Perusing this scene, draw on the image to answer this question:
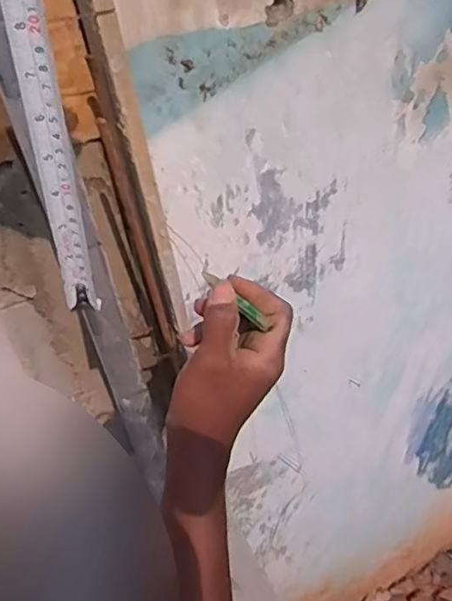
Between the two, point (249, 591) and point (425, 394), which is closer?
point (249, 591)

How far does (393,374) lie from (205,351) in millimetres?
1193

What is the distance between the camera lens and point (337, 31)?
2.684ft

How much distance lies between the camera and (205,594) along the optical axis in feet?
1.247

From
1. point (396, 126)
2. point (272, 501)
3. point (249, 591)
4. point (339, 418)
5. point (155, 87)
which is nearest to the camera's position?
point (155, 87)

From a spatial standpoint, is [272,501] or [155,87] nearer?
[155,87]

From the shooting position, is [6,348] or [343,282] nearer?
[6,348]

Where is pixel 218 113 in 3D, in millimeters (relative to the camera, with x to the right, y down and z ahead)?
(-10, -261, 814)

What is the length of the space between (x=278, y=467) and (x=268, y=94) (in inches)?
40.45

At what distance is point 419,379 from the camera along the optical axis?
1575 millimetres

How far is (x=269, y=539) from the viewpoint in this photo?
1760mm

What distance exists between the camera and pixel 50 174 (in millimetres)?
367

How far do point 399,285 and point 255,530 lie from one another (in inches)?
35.12

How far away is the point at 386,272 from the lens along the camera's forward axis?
118.0cm

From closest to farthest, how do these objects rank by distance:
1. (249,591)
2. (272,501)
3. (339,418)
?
(249,591) → (339,418) → (272,501)

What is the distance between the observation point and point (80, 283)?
425mm

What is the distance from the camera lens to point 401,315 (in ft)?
4.239

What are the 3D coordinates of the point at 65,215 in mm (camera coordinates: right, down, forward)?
(-106, -56, 387)

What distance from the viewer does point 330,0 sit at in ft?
2.597

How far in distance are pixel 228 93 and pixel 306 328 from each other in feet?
1.812

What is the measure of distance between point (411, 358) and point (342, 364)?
0.233 metres

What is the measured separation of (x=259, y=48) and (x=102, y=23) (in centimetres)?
32.9

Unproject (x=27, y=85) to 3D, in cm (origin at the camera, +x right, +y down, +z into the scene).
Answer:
(-11.1, -12.0, 33.0)
